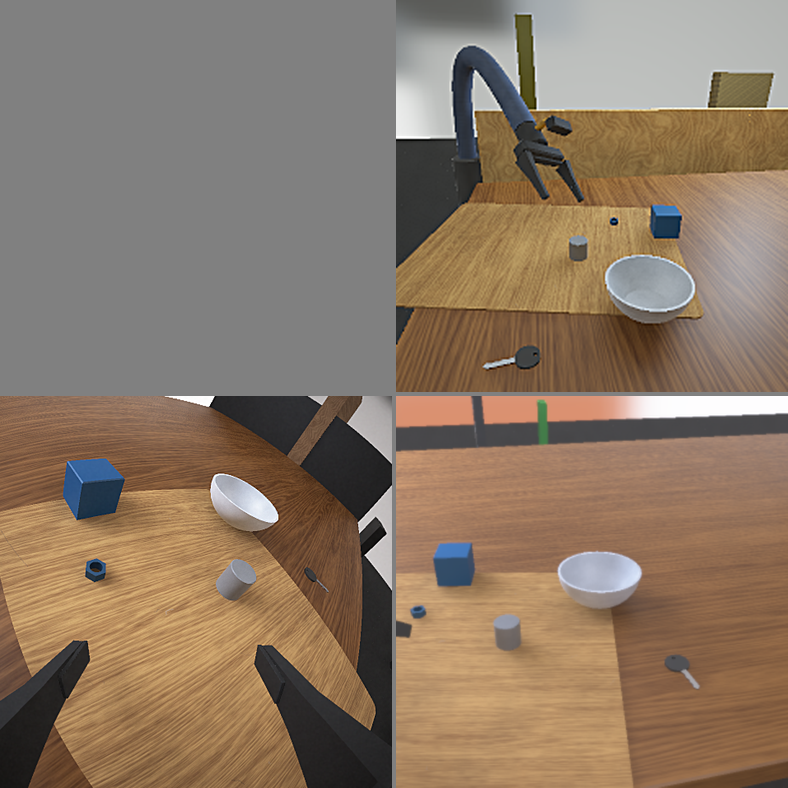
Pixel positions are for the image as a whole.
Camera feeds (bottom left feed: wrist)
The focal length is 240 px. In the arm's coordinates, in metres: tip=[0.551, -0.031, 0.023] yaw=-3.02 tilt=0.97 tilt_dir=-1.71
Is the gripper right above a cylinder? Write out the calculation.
Cylinder: at (235, 580)
Spot straight below the gripper: (148, 676)
Gap right in the picture: about 0.067 m
Gap up in the picture: about 0.089 m
Picture right, in the arm's axes = (cos(yaw), sin(yaw)) = (cos(-3.02), sin(-3.02)) = (-0.993, -0.121)
Picture up, in the arm's axes = (-sin(yaw), cos(yaw)) = (0.121, -0.993)
Move = gap right * picture right + gap up * picture up = 0.067 * (-0.993, -0.121) + 0.089 * (0.121, -0.993) = (-0.056, -0.096) m
New position = tip + move = (0.551, -0.031) + (-0.056, -0.096) = (0.495, -0.127) m
Distance to move = sqrt((-0.056)^2 + (-0.096)^2) = 0.111 m
Lined up (within 0.02 m)? 0.111 >= 0.02, so no
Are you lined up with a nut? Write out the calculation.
Nut: at (96, 566)
Spot straight below the gripper: (148, 676)
Gap right in the picture: about -0.052 m
Gap up in the picture: about 0.083 m
Picture right, in the arm's axes = (cos(yaw), sin(yaw)) = (cos(-3.02), sin(-3.02)) = (-0.993, -0.121)
Picture up, in the arm's axes = (-sin(yaw), cos(yaw)) = (0.121, -0.993)
Move = gap right * picture right + gap up * picture up = -0.052 * (-0.993, -0.121) + 0.083 * (0.121, -0.993) = (0.062, -0.076) m
New position = tip + move = (0.551, -0.031) + (0.062, -0.076) = (0.613, -0.107) m
Distance to move = sqrt(0.062^2 + (-0.076)^2) = 0.098 m
Lined up (within 0.02 m)? 0.098 >= 0.02, so no
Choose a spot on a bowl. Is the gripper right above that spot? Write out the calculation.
Bowl: at (244, 501)
Spot straight below the gripper: (148, 676)
Gap right in the picture: about 0.126 m
Gap up in the picture: about 0.277 m
Picture right, in the arm's axes = (cos(yaw), sin(yaw)) = (cos(-3.02), sin(-3.02)) = (-0.993, -0.121)
Picture up, in the arm's axes = (-sin(yaw), cos(yaw)) = (0.121, -0.993)
Move = gap right * picture right + gap up * picture up = 0.126 * (-0.993, -0.121) + 0.277 * (0.121, -0.993) = (-0.092, -0.290) m
New position = tip + move = (0.551, -0.031) + (-0.092, -0.290) = (0.459, -0.321) m
Distance to move = sqrt((-0.092)^2 + (-0.290)^2) = 0.304 m
Lined up (within 0.02 m)? 0.304 >= 0.02, so no
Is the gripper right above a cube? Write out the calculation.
Cube: at (91, 487)
Spot straight below the gripper: (148, 676)
Gap right in the picture: about -0.078 m
Gap up in the picture: about 0.142 m
Picture right, in the arm's axes = (cos(yaw), sin(yaw)) = (cos(-3.02), sin(-3.02)) = (-0.993, -0.121)
Picture up, in the arm's axes = (-sin(yaw), cos(yaw)) = (0.121, -0.993)
Move = gap right * picture right + gap up * picture up = -0.078 * (-0.993, -0.121) + 0.142 * (0.121, -0.993) = (0.095, -0.132) m
New position = tip + move = (0.551, -0.031) + (0.095, -0.132) = (0.646, -0.163) m
Distance to move = sqrt(0.095^2 + (-0.132)^2) = 0.163 m
Lined up (within 0.02 m)? 0.163 >= 0.02, so no
